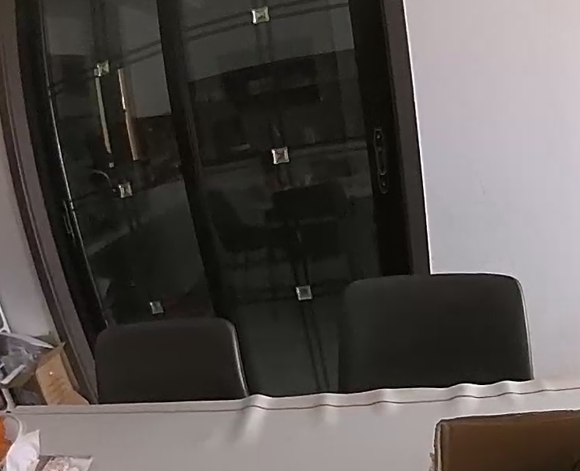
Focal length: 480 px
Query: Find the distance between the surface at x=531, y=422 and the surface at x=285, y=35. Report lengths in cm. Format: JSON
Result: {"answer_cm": 146.2}
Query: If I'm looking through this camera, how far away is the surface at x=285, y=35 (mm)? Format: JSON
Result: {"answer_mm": 1544}
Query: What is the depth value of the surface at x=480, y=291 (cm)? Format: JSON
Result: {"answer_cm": 87.0}
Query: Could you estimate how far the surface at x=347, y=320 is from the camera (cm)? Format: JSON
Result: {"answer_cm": 94.7}
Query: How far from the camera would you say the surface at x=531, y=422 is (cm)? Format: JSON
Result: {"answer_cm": 39.4}
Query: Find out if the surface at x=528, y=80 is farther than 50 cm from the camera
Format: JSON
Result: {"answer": true}
